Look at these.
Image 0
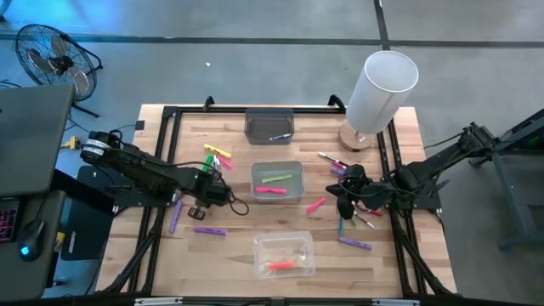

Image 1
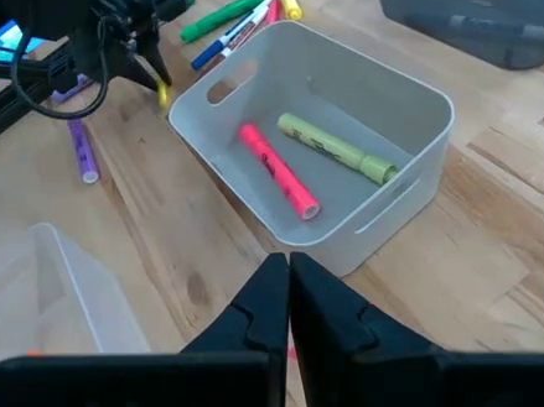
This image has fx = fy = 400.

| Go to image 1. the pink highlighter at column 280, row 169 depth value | 35 cm |
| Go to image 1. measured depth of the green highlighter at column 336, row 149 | 34 cm |
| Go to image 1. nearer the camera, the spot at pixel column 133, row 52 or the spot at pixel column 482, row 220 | the spot at pixel column 482, row 220 |
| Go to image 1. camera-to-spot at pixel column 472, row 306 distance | 26 cm |
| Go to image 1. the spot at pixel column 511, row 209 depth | 29 cm |
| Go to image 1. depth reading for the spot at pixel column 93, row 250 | 40 cm |
